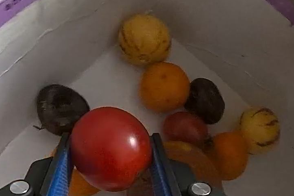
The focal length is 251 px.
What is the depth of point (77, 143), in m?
0.104
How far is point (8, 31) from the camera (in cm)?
11.7
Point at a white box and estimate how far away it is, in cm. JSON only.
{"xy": [241, 4], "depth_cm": 17.4}
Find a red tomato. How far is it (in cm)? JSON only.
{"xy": [111, 148], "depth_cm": 9.6}
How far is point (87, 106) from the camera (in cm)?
19.1
